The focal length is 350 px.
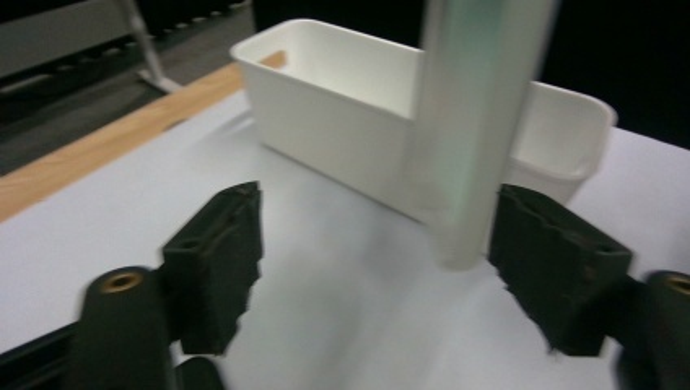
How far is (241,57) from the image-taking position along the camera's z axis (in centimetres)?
28.0

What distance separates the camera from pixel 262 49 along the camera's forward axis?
0.315m

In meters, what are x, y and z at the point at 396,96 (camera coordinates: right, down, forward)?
(0.048, -0.090, 0.323)

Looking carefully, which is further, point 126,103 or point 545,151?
point 126,103

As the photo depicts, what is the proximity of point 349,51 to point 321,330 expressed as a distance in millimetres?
243

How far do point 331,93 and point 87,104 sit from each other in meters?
1.764

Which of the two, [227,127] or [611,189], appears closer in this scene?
[611,189]

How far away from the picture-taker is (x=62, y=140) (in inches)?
54.46

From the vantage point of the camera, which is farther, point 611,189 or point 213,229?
point 611,189

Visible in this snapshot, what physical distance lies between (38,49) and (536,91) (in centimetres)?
168.8

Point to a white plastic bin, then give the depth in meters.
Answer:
[326, 104], 0.256 meters

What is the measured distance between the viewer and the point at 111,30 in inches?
56.77

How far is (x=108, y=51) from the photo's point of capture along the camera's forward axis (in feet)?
5.917

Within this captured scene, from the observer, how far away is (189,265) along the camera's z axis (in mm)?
66

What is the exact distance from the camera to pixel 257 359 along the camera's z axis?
0.210 meters

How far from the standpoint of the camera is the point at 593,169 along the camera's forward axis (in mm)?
188

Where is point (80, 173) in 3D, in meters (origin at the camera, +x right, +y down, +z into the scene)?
(-0.267, -0.022, 0.354)

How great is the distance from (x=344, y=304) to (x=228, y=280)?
17.1 centimetres

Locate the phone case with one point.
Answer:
(467, 147)
